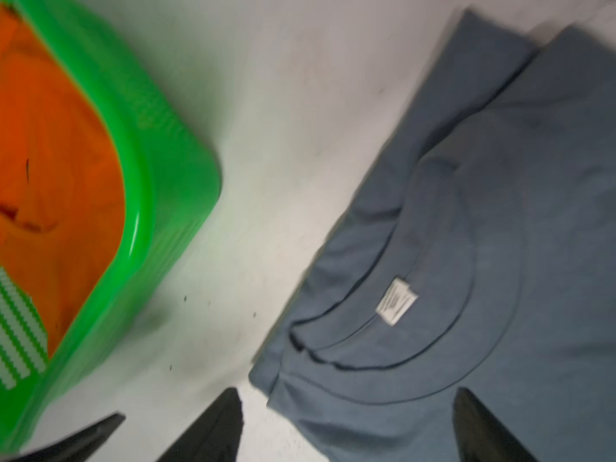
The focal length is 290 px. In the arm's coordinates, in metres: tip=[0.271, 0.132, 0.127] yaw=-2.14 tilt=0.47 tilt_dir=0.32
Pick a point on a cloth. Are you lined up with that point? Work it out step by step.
Cloth: at (554, 199)
Going straight down, the gripper lands at: (404, 293)
Error right in the picture ≈ 0.078 m
Error up in the picture ≈ 0.060 m
Picture right, in the arm's axes = (cos(yaw), sin(yaw)) = (cos(-2.14), sin(-2.14)) = (-0.539, -0.842)
Picture up, in the arm's axes = (-sin(yaw), cos(yaw)) = (0.842, -0.539)
Move = error right * picture right + error up * picture up = 0.078 * (-0.539, -0.842) + 0.060 * (0.842, -0.539) = (0.008, -0.098) m
Goal = tip + move = (0.271, 0.132) + (0.008, -0.098) = (0.279, 0.034) m
Length of the move = sqrt(0.008^2 + (-0.098)^2) = 0.098 m
Lined up (within 0.02 m)? 0.098 >= 0.02, so no
